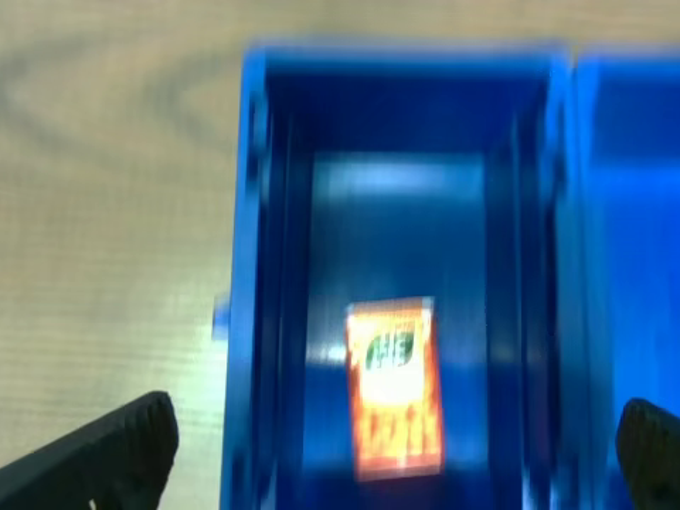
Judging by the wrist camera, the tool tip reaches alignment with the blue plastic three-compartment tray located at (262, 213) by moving up.
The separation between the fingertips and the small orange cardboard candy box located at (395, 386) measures 0.06 metres.
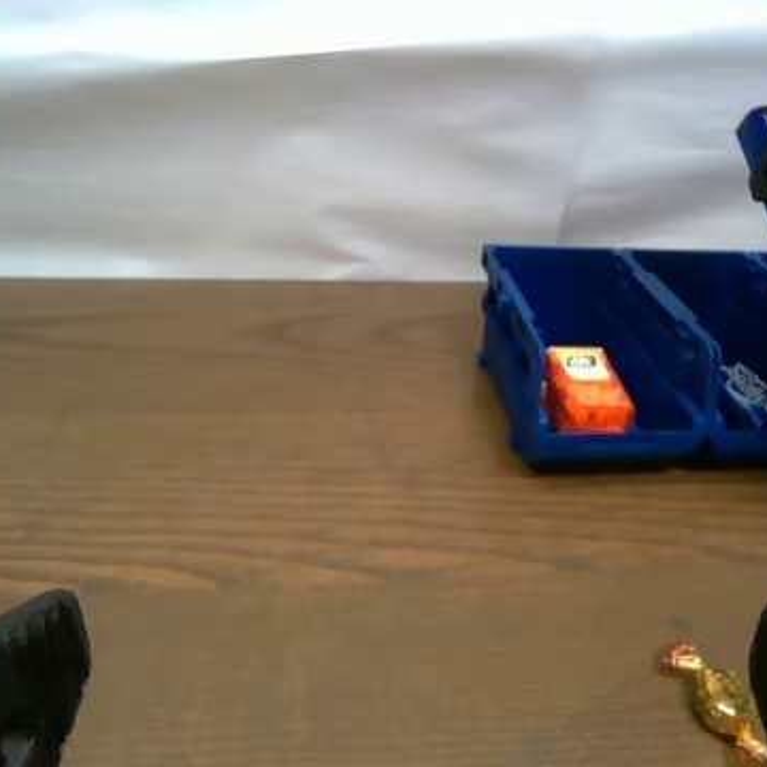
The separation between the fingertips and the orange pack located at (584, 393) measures 0.32 metres.
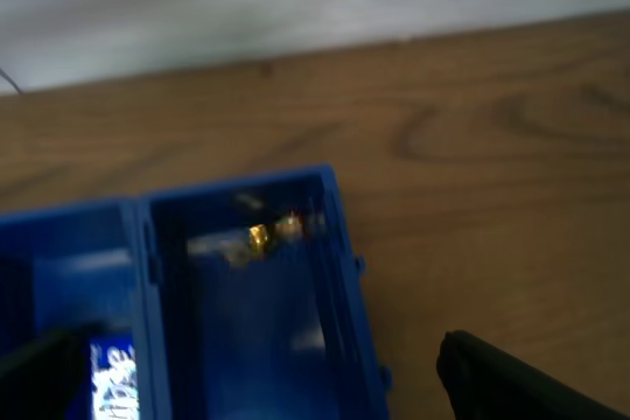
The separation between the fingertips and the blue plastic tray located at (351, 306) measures 0.08 metres.
